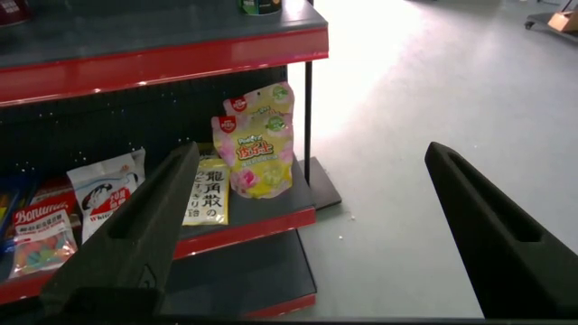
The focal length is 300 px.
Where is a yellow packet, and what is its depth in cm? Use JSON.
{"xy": [251, 139], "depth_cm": 63.1}
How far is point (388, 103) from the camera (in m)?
1.855
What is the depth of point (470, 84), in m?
2.018
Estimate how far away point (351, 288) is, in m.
1.081
